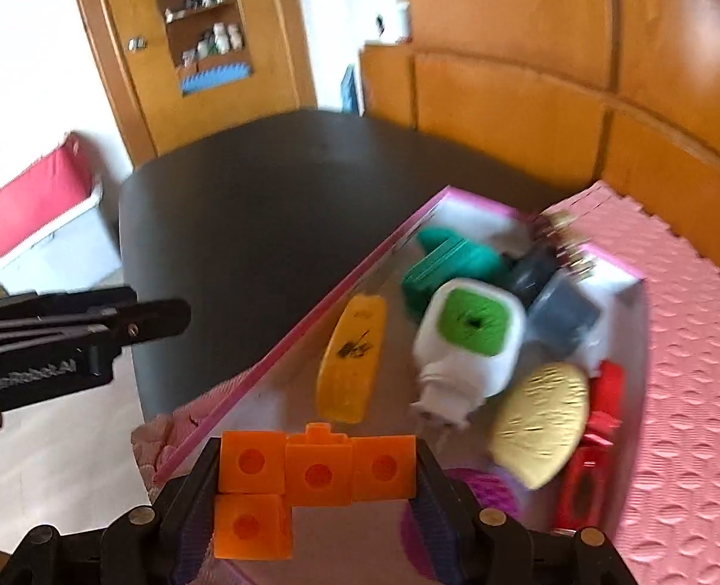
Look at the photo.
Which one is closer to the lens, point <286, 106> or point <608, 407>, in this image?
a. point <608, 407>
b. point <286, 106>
a

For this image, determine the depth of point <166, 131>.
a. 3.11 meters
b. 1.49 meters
b

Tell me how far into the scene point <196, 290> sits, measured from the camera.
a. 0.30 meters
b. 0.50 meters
a

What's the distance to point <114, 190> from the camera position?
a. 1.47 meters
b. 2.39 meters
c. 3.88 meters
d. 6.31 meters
a

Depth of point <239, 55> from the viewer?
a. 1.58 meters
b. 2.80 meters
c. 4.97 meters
a

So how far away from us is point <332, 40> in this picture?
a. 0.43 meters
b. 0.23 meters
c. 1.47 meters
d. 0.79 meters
c

